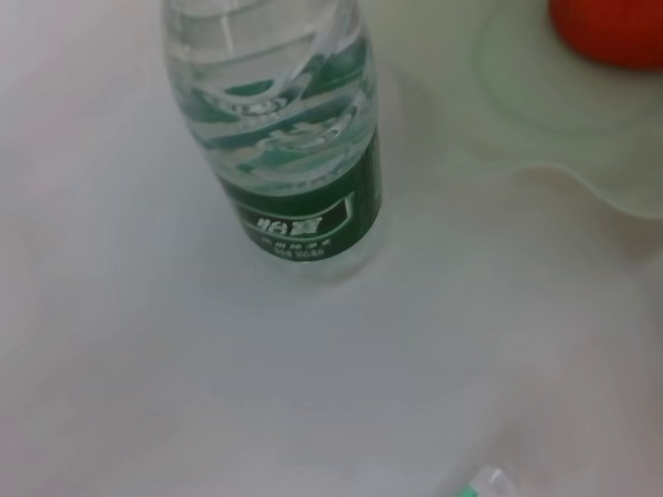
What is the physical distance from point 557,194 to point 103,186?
0.676 ft

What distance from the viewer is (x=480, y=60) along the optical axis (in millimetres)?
303

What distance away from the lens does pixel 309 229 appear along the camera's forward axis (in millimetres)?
215

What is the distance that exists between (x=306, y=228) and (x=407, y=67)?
130 mm

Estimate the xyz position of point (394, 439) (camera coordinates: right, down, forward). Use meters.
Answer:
(0.021, 0.072, 0.238)

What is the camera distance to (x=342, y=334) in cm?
25.6

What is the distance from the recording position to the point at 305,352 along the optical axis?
0.26m

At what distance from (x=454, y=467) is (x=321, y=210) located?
4.26 inches

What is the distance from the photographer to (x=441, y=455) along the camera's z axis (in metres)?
0.23

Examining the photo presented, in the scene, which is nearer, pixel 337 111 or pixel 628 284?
pixel 337 111

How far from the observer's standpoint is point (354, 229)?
0.23 m

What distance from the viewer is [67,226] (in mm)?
289

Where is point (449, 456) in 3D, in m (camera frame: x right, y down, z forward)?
(0.041, 0.077, 0.234)

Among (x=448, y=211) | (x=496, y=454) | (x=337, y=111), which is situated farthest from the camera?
(x=448, y=211)

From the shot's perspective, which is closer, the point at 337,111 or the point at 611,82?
the point at 337,111

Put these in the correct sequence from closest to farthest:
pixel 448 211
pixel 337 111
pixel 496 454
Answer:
pixel 337 111 < pixel 496 454 < pixel 448 211

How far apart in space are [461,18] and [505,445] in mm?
202

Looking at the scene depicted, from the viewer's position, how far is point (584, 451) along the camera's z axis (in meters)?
0.23

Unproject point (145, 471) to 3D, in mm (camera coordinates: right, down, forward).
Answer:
(-74, 85, 242)

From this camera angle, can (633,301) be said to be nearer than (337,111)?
No

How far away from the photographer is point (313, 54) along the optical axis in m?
0.16

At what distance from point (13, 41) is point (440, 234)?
251mm

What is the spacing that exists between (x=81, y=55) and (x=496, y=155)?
0.22 metres
